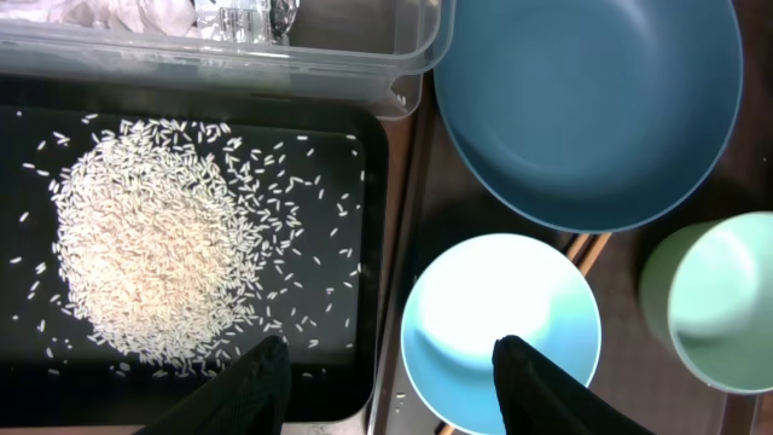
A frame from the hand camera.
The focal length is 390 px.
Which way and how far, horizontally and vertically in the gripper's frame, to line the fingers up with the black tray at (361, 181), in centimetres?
Left: 1.8 cm, down: 2.3 cm.
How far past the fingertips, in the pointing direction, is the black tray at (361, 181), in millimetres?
181 mm.
